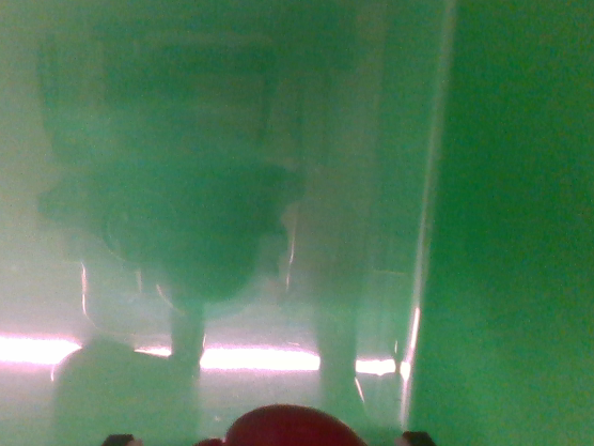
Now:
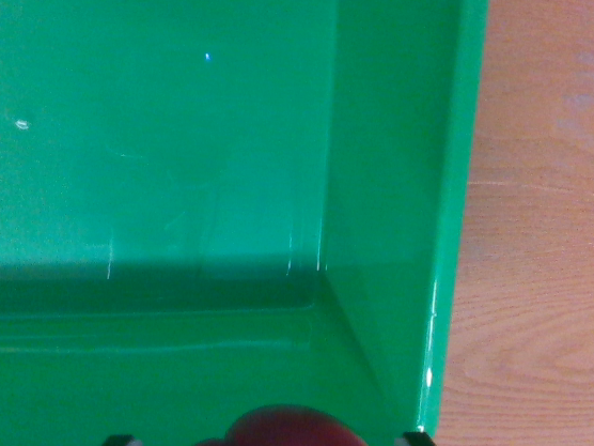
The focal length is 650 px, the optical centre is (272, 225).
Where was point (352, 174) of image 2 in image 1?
[485, 327]
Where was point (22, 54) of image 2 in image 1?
out of view
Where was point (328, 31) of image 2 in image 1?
[434, 66]
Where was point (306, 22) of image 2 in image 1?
[395, 51]
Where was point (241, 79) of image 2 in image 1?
[281, 151]
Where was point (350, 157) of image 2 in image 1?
[482, 296]
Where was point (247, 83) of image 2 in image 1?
[290, 158]
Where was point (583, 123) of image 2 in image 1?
out of view
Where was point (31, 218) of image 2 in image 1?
out of view
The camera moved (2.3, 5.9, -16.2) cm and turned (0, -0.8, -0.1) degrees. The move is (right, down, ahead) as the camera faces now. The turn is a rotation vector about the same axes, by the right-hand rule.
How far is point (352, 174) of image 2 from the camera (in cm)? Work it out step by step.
In image 1: (485, 327)
Lens distortion: small
With the camera's turn undone = (485, 327) rotated by (0, 0.8, 0.1) degrees = (495, 328)
Parallax in y = 328 - 174 = 154 px
Pixels from centre = 328 - 225 = 103 px
Depth = (focal length × move down - pixels from centre × move ahead) / parallax = (650 × 5.9 - 103 × (-16.2)) / 154 = (3835 - (-1668.6)) / 154 = 5503.6 / 154 = 35.7 cm
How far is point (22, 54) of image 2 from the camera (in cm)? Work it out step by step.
In image 1: out of view, so can't triangulate
Depth ≈ 35.0 cm
